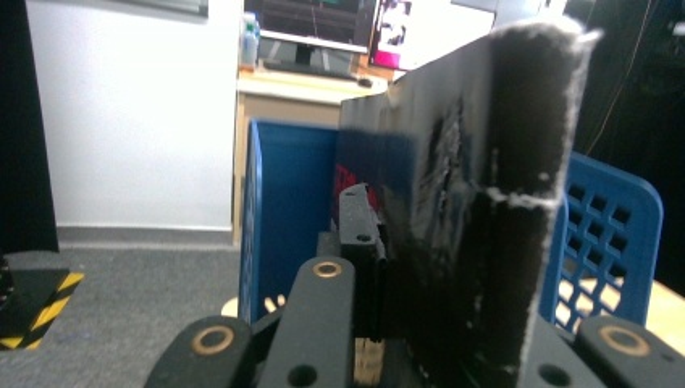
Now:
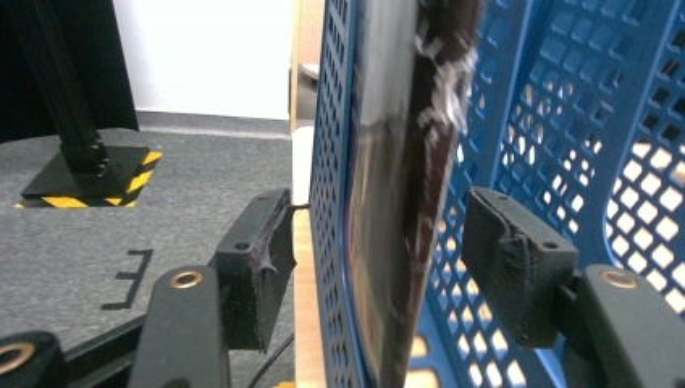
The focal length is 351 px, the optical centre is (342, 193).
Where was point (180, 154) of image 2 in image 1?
[106, 274]
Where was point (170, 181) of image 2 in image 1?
[90, 310]
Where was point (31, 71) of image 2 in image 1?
out of view
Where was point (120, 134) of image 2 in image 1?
[34, 255]
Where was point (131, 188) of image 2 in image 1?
[38, 323]
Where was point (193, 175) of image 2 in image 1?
[119, 300]
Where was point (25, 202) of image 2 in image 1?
out of view
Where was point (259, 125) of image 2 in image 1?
[199, 236]
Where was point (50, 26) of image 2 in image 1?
out of view
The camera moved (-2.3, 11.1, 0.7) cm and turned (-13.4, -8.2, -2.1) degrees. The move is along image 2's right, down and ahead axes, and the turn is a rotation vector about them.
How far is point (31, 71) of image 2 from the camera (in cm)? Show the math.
Match in image 1: out of view, so can't triangulate
Depth by eye ≈ 98.1 cm
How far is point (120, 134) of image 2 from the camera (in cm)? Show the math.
Match in image 1: (34, 255)
Lens distortion: small
Corrected for the turn = (34, 255) rotated by (13.4, 8.2, 2.1) degrees = (115, 161)
Disparity in y = 161 - 134 = 27 px
Pixels from centre = 161 - 193 = -32 px
Depth = (focal length × move down - pixels from centre × move ahead) / disparity = (351 × 11.1 - (-32) × 0.7) / 27 = (3896.1 - (-22.4)) / 27 = 3918.5 / 27 = 145.1 cm
